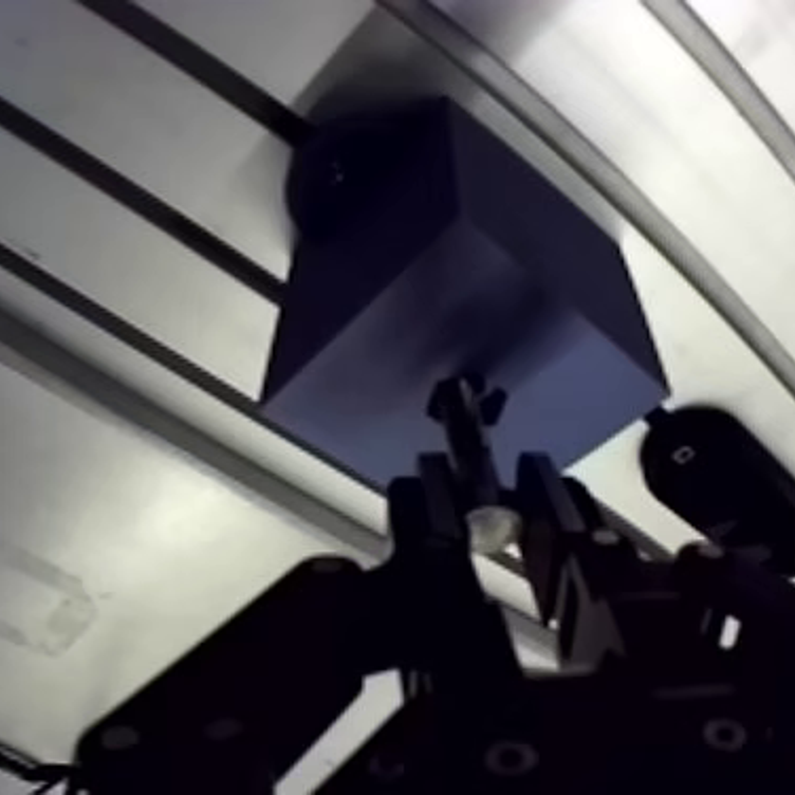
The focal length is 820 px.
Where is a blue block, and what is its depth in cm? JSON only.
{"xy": [447, 275], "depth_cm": 17.3}
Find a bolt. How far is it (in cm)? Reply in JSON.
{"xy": [468, 417], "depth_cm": 18.5}
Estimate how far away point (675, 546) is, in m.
0.336
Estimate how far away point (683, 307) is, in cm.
25.3
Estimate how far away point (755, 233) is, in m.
0.231
